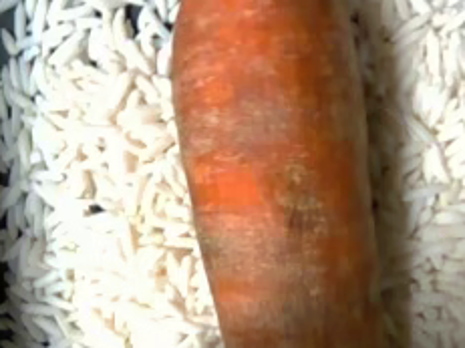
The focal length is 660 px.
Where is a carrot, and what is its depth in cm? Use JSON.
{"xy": [264, 49], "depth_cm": 8.4}
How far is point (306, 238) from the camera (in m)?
0.09
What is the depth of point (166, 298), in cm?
11.6
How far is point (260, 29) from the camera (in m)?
0.08
